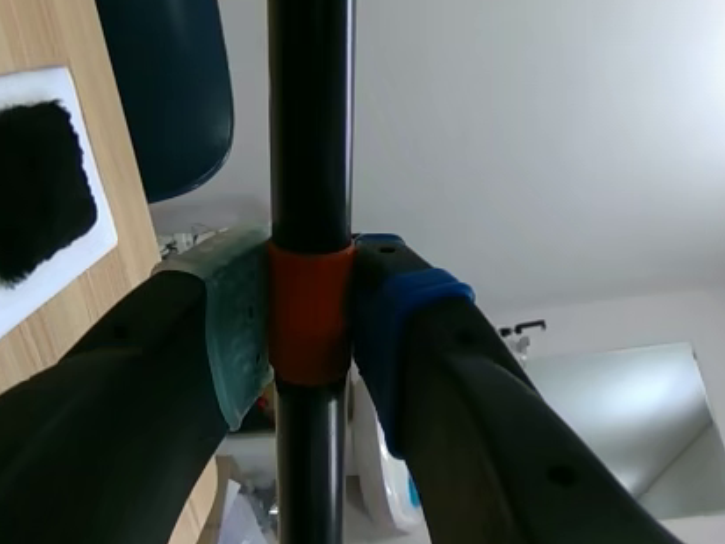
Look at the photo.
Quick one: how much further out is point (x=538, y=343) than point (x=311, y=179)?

242.5 centimetres

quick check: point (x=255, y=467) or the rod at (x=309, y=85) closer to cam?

the rod at (x=309, y=85)

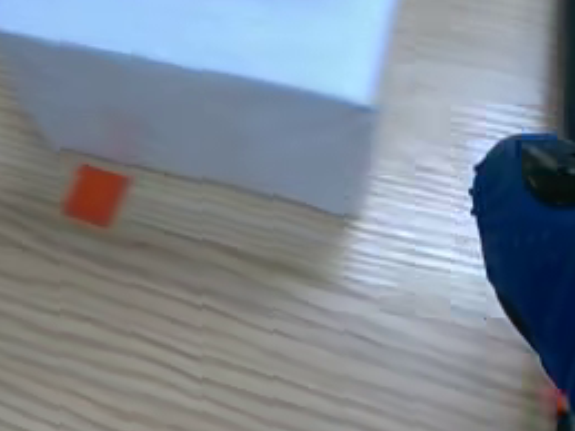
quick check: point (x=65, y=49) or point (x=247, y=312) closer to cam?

point (x=65, y=49)

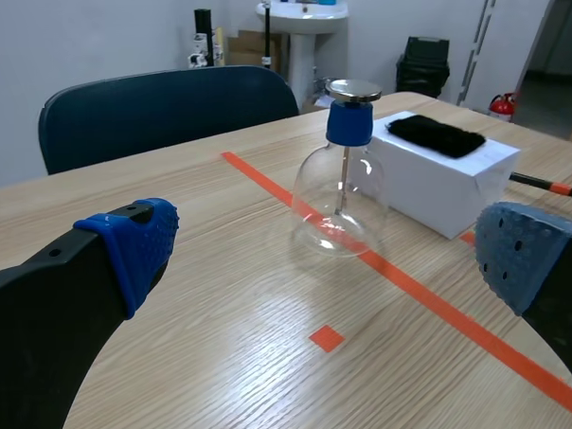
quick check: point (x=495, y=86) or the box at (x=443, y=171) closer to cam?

the box at (x=443, y=171)

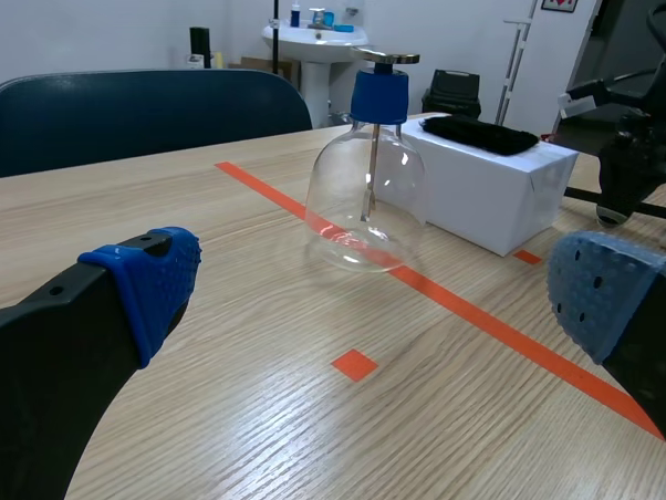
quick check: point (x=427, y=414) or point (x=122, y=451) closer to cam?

point (x=122, y=451)

